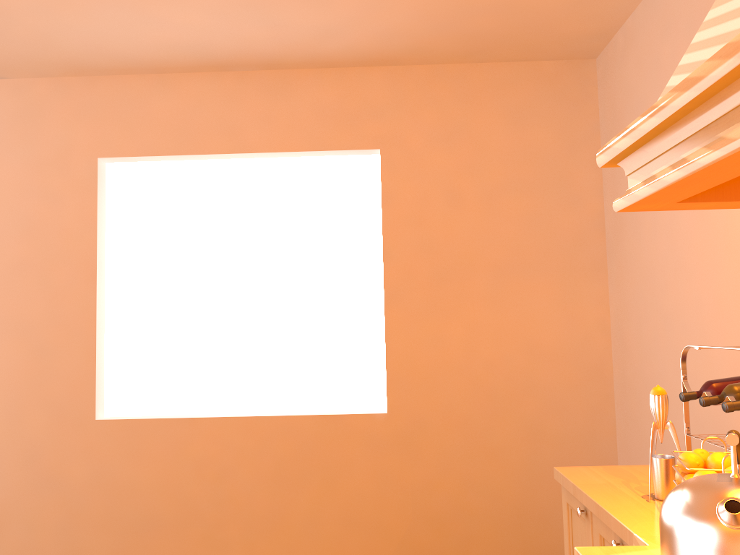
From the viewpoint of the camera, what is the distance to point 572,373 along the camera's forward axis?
10.6ft

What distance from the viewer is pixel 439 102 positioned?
335cm

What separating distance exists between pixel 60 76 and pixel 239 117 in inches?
38.7

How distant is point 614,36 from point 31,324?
128 inches

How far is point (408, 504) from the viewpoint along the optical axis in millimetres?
3194

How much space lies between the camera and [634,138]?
43.5 inches

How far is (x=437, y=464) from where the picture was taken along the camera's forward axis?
3.21 metres

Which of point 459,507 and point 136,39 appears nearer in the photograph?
point 136,39

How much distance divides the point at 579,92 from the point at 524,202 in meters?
0.65

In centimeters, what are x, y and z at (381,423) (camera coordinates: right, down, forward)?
(6, 74, 323)

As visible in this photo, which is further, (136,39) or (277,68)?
(277,68)

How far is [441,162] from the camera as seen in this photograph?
10.9 ft

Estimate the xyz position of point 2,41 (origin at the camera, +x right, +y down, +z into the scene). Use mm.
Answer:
(-1708, -1097, 2979)

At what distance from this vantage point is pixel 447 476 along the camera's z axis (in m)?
3.20

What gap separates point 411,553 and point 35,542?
6.19 ft

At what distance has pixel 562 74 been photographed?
3346 mm

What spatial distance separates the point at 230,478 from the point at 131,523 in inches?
21.6

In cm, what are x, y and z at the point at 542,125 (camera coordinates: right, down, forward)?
(89, -79, 333)

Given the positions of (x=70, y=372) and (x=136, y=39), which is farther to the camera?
(x=70, y=372)

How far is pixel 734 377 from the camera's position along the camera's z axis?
1.82 metres

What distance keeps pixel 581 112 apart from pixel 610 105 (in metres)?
0.19
